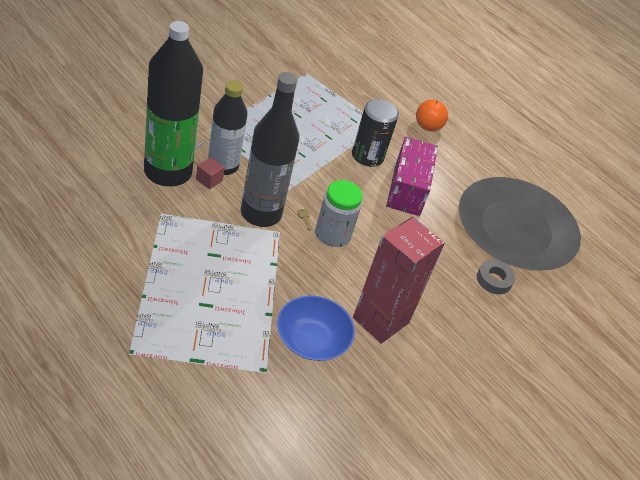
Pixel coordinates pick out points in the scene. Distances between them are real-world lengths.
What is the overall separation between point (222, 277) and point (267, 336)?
5.34 inches

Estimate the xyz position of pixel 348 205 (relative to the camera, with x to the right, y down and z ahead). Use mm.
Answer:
(48, -58, 1432)

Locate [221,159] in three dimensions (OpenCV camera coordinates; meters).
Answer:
(-0.179, -0.146, 1.553)

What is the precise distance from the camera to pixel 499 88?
6.337 ft

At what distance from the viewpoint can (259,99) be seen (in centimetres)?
174.7

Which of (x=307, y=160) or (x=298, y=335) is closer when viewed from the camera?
(x=298, y=335)

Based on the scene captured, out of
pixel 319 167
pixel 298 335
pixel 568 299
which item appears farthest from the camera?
pixel 319 167

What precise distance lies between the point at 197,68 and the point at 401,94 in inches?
23.60

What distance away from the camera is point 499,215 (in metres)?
1.64

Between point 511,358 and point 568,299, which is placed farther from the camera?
point 568,299

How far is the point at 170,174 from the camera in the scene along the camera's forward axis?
4.967 feet

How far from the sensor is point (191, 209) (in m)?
1.51

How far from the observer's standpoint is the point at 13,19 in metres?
1.77

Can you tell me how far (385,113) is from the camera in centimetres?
159.6

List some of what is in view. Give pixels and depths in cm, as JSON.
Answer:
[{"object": "box", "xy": [412, 176], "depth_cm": 156.9}, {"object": "bottle", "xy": [172, 109], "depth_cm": 140.4}]

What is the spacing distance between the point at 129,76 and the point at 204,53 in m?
0.18

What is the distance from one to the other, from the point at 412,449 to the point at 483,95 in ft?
3.03

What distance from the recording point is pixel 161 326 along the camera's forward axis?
4.372 ft
